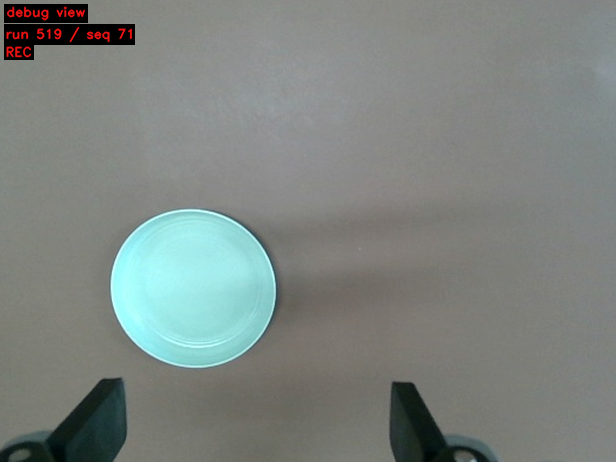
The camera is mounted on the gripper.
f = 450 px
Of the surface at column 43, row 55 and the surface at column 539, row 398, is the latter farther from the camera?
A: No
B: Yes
B
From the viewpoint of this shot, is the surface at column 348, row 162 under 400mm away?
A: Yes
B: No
B
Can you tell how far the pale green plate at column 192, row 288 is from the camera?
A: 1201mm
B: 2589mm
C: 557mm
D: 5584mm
C
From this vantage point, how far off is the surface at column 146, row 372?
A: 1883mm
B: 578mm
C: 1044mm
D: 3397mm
B
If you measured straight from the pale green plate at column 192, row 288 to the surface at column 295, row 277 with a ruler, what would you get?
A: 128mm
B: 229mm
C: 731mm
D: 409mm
A
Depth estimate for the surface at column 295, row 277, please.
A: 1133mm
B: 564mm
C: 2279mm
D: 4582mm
B
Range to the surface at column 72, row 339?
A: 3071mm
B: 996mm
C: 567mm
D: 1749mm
C
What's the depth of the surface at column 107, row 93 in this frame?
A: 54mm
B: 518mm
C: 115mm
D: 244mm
B
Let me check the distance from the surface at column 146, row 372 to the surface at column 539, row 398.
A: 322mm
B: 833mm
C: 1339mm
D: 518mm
D
